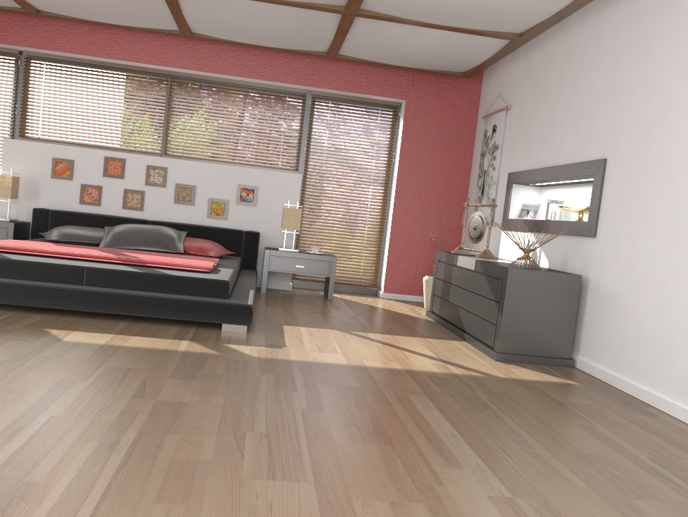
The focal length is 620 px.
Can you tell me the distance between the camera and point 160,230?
5.56m

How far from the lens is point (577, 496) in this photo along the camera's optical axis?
2.01 m

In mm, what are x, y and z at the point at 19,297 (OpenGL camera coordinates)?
(-1978, -236, -3785)

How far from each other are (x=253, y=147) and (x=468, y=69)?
2.32 metres

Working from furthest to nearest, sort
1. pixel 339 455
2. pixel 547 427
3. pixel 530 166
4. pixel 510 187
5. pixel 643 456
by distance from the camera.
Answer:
pixel 510 187
pixel 530 166
pixel 547 427
pixel 643 456
pixel 339 455

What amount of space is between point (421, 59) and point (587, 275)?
2.67 meters

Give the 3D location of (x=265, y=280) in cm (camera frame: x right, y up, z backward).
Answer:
(-75, -21, -598)

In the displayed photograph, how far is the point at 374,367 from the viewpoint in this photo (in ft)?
11.4

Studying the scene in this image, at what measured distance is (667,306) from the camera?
10.8ft

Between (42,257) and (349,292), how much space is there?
3390mm

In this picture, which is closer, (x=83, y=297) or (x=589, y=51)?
(x=83, y=297)

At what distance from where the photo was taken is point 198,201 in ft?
20.6

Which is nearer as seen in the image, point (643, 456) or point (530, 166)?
point (643, 456)

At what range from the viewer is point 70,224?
19.5ft

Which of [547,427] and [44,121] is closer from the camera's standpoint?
[547,427]

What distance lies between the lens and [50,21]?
6.06m

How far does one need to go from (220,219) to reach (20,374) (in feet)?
12.5

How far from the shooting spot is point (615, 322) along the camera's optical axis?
12.3 ft

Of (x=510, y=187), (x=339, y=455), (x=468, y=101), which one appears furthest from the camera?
(x=468, y=101)

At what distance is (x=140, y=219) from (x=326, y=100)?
2304 millimetres

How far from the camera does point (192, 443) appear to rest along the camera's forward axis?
207cm

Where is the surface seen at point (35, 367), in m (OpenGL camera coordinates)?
(-1.35, -0.48, -2.72)

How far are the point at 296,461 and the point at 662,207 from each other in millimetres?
2542
